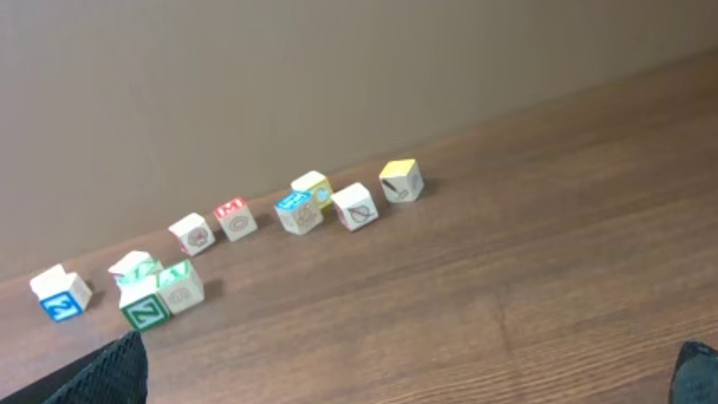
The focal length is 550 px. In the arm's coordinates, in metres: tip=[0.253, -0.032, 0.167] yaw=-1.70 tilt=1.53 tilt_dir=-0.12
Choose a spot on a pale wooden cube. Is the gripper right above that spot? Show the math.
Pale wooden cube: at (356, 210)
Going straight down, the gripper lands: below the picture
Error right in the picture: about -0.102 m
Error up in the picture: about 0.364 m
Picture right, in the arm's axes = (cos(yaw), sin(yaw)) = (cos(-1.70), sin(-1.70)) = (-0.129, -0.992)
Picture up, in the arm's axes = (-sin(yaw), cos(yaw)) = (0.992, -0.129)
Move = error right * picture right + error up * picture up = -0.102 * (-0.129, -0.992) + 0.364 * (0.992, -0.129) = (0.374, 0.054) m
Goal = tip + move = (0.253, -0.032) + (0.374, 0.054) = (0.627, 0.022) m
Length of the move = sqrt(0.374^2 + 0.054^2) = 0.378 m
Lined up (within 0.02 m)? 0.378 >= 0.02, so no
